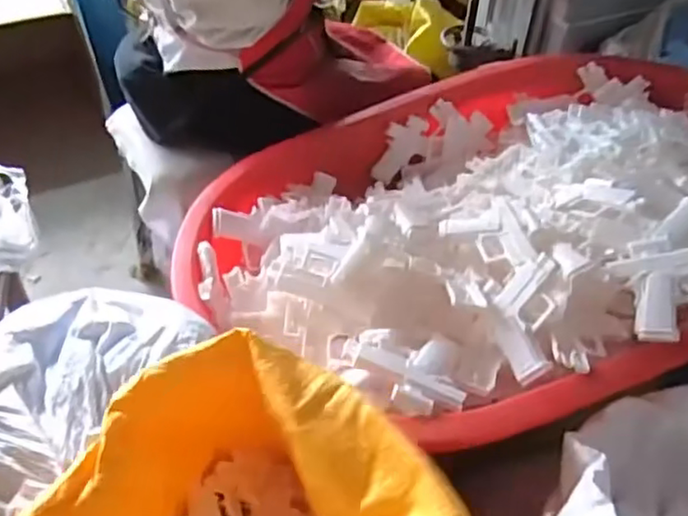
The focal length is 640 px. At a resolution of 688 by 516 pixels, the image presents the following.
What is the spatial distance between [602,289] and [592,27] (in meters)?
0.718

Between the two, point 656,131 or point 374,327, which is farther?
point 656,131

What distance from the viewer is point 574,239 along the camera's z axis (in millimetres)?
868

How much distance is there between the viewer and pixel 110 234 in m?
1.720

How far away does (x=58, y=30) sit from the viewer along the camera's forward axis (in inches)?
78.64

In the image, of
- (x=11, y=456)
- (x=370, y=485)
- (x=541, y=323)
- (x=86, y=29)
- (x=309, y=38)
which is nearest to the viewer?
(x=370, y=485)

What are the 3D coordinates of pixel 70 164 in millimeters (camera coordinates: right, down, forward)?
(-939, -321, 2145)

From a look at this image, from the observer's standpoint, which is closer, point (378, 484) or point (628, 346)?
point (378, 484)

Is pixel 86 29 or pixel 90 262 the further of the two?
pixel 86 29

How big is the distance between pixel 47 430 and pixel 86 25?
6.010 ft

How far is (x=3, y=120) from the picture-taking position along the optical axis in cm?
202.7

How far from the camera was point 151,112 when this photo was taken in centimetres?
112.3

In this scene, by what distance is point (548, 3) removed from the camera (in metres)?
1.295

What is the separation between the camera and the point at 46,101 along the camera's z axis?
2056 millimetres

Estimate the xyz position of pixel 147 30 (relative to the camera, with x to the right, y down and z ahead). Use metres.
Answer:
(-0.353, -0.408, 1.131)

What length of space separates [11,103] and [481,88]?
1589 mm

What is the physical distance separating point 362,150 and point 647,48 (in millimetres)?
611

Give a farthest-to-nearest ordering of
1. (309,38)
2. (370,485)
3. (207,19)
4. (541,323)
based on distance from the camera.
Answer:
(309,38)
(207,19)
(541,323)
(370,485)

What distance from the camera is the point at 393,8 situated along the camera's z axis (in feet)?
5.744

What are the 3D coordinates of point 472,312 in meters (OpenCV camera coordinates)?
(0.168, 0.072, 0.863)

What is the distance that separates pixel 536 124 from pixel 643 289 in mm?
404

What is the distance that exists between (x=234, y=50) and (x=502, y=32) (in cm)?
67.4

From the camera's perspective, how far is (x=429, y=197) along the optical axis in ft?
3.275
